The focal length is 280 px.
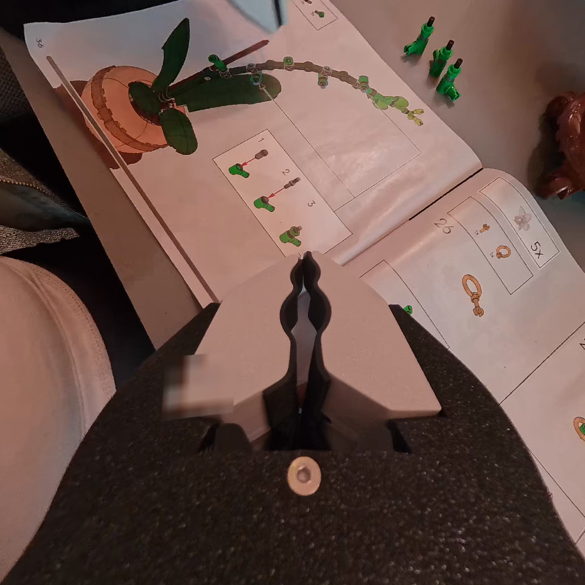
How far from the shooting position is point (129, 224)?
5.87 inches

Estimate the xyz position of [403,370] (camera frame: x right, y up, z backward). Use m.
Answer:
(0.029, -0.020, -0.072)

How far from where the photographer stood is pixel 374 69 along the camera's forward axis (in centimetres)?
17.3

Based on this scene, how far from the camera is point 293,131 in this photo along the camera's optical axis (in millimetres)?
163

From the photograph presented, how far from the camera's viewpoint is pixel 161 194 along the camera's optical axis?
0.153m

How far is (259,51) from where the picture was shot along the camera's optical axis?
173 millimetres

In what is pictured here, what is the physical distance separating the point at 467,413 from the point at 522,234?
0.447 feet

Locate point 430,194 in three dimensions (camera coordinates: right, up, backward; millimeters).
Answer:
(80, 56, -157)

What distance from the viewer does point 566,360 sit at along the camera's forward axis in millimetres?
140

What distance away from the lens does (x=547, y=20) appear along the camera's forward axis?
186mm

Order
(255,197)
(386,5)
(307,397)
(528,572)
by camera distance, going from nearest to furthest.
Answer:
(528,572) < (307,397) < (255,197) < (386,5)

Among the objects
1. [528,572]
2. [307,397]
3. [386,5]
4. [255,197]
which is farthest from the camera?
[386,5]

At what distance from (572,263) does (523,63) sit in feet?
0.468

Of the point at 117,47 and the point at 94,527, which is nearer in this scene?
the point at 94,527

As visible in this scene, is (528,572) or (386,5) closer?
(528,572)

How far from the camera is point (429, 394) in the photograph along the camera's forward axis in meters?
0.067

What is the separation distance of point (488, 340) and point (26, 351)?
0.231m

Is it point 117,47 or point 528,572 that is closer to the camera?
point 528,572

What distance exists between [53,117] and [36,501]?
0.190 m

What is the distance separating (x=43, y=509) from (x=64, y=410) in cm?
4.0

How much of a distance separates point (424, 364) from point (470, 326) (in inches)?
3.51

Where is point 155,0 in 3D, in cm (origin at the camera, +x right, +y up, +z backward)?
(-8.6, 18.5, -17.6)

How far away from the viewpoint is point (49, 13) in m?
0.166
